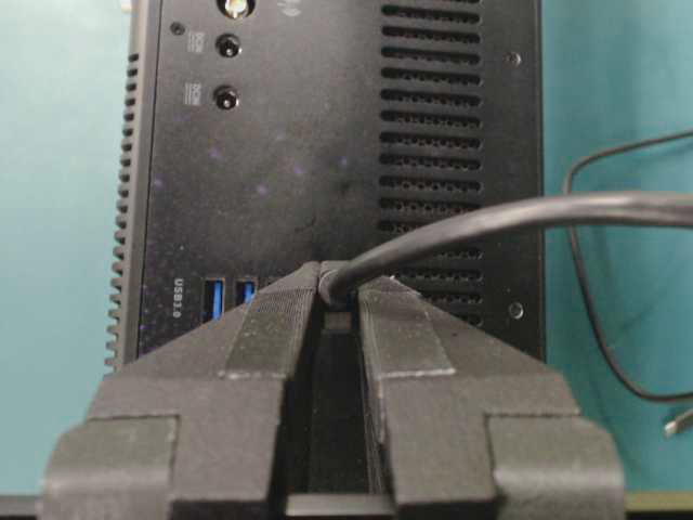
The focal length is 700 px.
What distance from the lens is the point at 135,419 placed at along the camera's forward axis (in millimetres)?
83

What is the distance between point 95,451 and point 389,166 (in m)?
0.13

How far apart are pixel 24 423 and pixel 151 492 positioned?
236 millimetres

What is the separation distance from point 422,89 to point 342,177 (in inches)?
1.31

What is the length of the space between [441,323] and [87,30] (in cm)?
25.4

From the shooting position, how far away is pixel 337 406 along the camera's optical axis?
186 mm

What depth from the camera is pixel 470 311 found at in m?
0.19

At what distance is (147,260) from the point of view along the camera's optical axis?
0.18m

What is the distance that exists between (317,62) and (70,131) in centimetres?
15.2

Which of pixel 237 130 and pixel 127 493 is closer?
pixel 127 493

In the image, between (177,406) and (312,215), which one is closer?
(177,406)

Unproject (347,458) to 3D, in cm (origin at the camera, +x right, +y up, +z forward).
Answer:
(0.1, -5.0, 18.6)

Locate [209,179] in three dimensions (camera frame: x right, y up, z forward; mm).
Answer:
(-35, 24, 183)

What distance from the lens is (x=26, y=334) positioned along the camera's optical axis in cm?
28.5

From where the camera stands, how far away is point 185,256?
18.2 cm

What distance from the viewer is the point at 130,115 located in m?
0.18

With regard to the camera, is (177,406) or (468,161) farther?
(468,161)

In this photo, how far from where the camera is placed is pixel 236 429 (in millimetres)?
81

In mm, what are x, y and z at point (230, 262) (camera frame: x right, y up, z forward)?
(-29, 2, 184)

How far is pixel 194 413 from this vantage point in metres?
0.08

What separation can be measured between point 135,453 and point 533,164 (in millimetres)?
153
